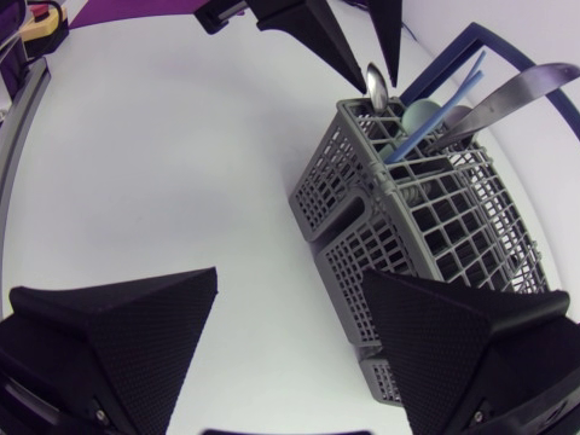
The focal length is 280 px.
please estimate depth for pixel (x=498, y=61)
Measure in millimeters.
452 millimeters, roughly.

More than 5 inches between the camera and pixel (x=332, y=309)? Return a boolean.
True

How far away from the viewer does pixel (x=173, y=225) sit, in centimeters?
21.4 centimeters, roughly.

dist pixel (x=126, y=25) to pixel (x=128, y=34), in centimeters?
About 3.9 centimeters apart.

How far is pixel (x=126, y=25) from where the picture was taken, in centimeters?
Approximately 31.6 centimeters.

